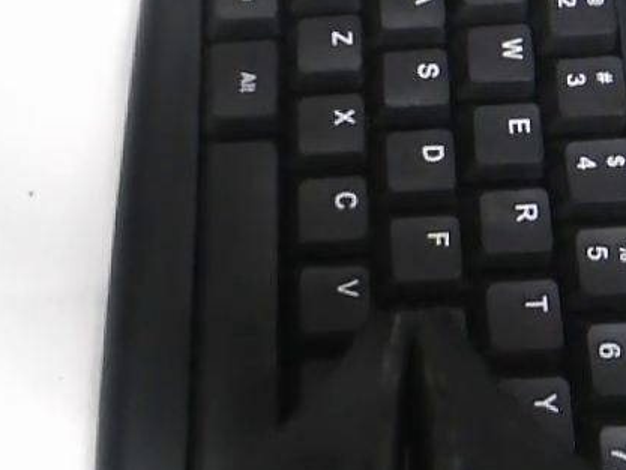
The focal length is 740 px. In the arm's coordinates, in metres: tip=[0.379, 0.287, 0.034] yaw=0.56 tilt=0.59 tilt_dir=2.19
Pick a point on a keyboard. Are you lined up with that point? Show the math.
Keyboard: at (452, 86)
Spot straight below the gripper: (409, 398)
Offset right in the image ≈ 0.009 m
Offset up in the image ≈ 0.067 m
Image right, in the arm's axes = (cos(yaw), sin(yaw)) = (cos(0.56), sin(0.56)) = (0.847, 0.531)
Image up, in the arm's axes = (-sin(yaw), cos(yaw)) = (-0.531, 0.847)
Move = offset right × image right + offset up × image up = 0.009 × (0.847, 0.531) + 0.067 × (-0.531, 0.847) = (-0.028, 0.062) m
Target = tip + move = (0.379, 0.287) + (-0.028, 0.062) = (0.351, 0.349) m
Distance to move = √((-0.028)² + 0.062²) = 0.068 m
Lined up (within 0.02 m)? 0.068 ≥ 0.02, so no
